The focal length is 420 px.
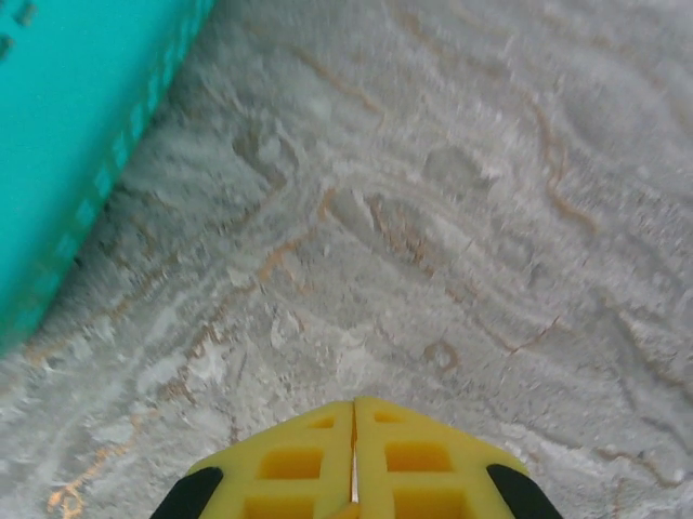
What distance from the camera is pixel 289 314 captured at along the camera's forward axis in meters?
0.15

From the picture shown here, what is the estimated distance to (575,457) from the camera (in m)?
0.17

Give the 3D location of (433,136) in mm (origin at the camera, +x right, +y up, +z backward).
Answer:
(37, 53, -181)

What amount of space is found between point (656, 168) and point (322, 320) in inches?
7.23

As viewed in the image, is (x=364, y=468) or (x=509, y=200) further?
(x=509, y=200)

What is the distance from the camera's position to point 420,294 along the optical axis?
0.552 feet

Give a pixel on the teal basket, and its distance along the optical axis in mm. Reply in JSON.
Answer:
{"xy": [65, 130], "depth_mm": 48}

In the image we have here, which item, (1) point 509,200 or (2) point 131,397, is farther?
(1) point 509,200

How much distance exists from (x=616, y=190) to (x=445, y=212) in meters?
0.09

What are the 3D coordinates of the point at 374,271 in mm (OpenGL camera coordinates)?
(10, -5, -165)

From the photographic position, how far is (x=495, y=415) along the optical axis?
0.17m

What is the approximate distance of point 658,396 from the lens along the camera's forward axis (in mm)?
188

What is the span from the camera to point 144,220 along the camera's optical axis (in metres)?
0.15

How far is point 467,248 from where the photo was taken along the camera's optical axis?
176 millimetres

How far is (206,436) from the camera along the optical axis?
0.14m

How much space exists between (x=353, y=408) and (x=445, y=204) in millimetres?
113

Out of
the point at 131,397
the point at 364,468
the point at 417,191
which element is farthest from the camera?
the point at 417,191

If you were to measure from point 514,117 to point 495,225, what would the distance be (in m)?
0.05
